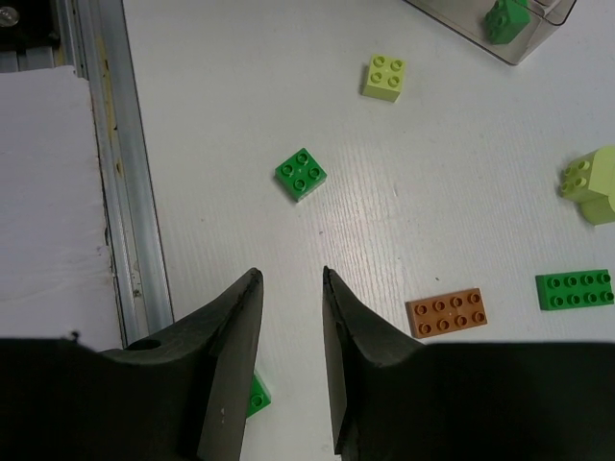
Which way, right or left in the camera's view, would the orange brick at (457,311) move if kicked on the side turned toward the lime brick at (588,175)? Answer: left
Swinging the camera right or left: which one points it more at the small green brick at (506,18)? Answer: right
If the camera pans left, will the small green brick at (506,18) drift toward the middle of the frame? Answer: no
If the picture were rotated 90 degrees clockwise, would the lime brick at (588,175) appear above or below the orange brick at (457,311)? Answer: below
If a level laser beam moves downward across the image from its top, which of the orange brick at (457,311) or the small green brick at (506,18) does it cross first? Answer: the small green brick
